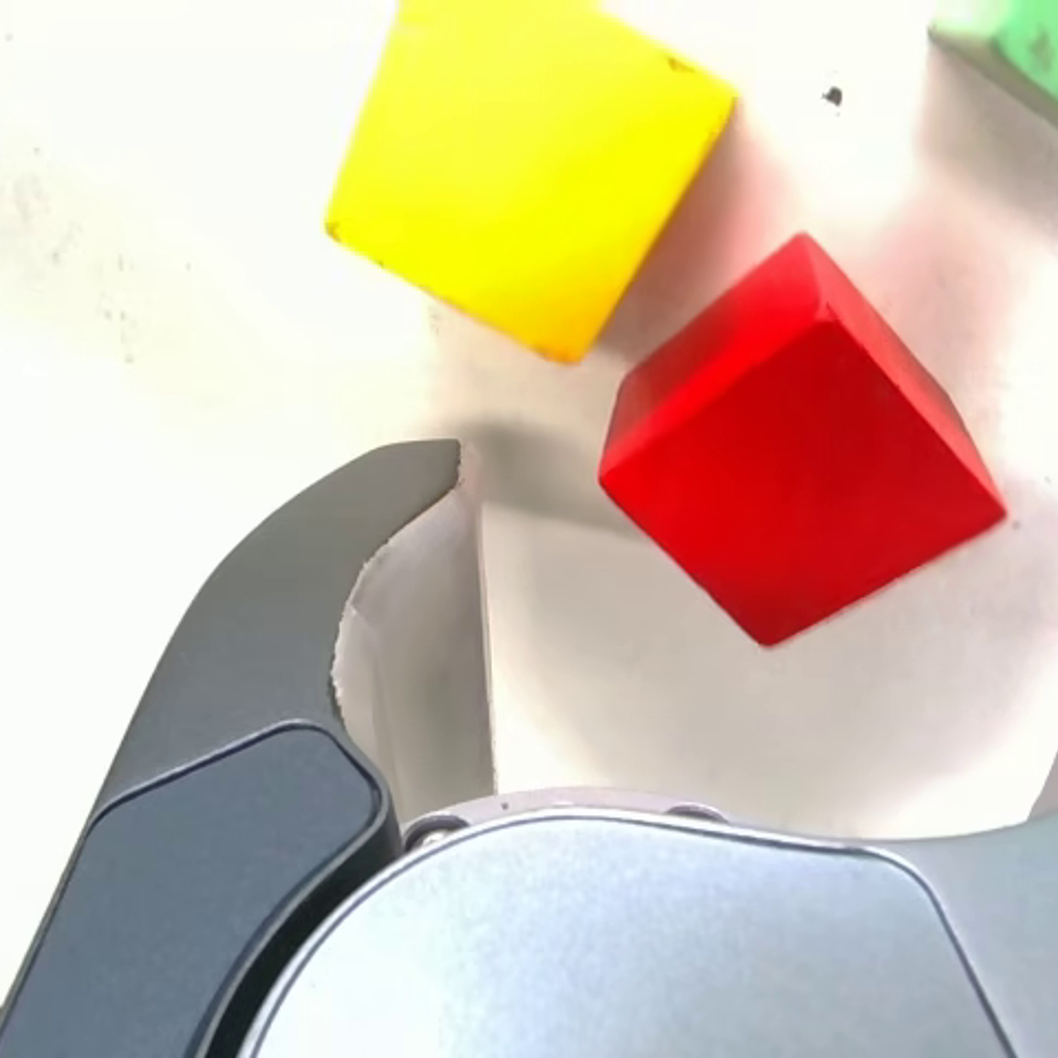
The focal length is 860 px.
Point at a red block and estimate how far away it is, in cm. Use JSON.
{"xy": [790, 452], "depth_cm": 11.7}
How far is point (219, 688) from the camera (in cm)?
7.9
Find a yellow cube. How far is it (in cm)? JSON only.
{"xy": [530, 142], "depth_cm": 10.6}
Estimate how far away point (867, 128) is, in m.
0.129
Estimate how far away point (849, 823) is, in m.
0.207
